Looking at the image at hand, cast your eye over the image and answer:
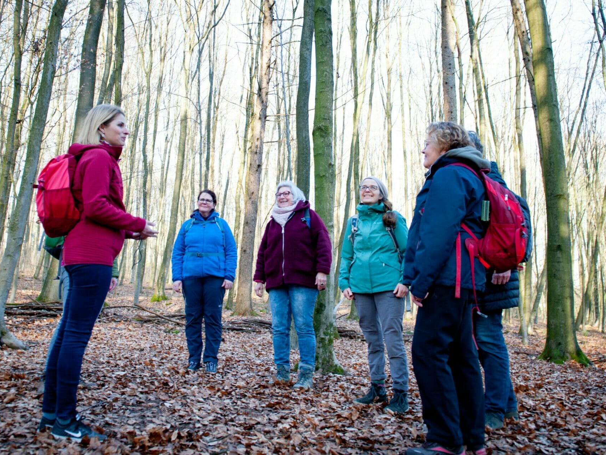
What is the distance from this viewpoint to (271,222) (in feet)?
14.5

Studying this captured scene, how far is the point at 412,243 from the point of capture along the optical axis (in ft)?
8.15

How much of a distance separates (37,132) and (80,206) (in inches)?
133

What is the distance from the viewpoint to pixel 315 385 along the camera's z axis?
411cm

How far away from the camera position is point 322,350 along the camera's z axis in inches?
185

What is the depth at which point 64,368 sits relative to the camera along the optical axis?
2.31 m

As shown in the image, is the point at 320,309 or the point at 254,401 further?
the point at 320,309

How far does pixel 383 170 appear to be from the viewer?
24.4 m

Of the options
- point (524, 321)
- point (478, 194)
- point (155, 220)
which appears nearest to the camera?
point (478, 194)

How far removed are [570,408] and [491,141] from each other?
15554 millimetres

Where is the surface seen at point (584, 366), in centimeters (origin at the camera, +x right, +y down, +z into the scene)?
(414, 204, 613)

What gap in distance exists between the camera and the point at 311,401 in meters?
3.55

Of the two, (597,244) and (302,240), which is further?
(597,244)

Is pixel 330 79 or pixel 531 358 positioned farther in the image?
pixel 531 358

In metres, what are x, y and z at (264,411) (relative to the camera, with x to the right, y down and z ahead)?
(-0.30, 1.46, 3.25)

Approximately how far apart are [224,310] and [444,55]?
9.41 meters

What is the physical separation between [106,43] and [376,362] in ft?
51.3

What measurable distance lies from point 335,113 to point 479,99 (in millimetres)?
8271

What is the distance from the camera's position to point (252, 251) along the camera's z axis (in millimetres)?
10248

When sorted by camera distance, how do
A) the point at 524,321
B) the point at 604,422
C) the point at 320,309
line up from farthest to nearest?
the point at 524,321, the point at 320,309, the point at 604,422

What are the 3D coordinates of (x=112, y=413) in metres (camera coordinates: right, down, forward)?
(-1.38, 1.34, 2.94)

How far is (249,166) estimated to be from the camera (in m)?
10.1

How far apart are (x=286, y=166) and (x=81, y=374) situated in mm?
17267
